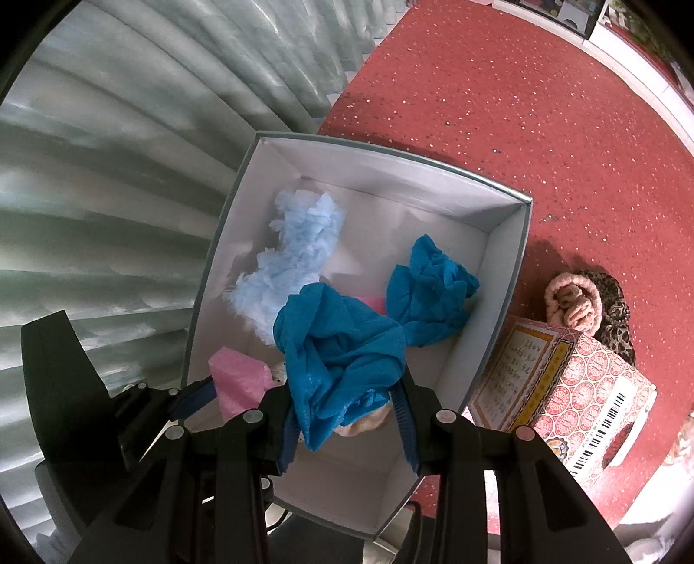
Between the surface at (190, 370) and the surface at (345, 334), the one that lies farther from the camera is the surface at (190, 370).
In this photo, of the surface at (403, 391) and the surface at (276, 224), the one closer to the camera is the surface at (403, 391).
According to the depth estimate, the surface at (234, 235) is 0.199 metres from the camera.
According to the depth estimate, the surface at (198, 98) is 0.372 metres from the camera.
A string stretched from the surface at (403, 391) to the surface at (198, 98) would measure 0.616 metres.
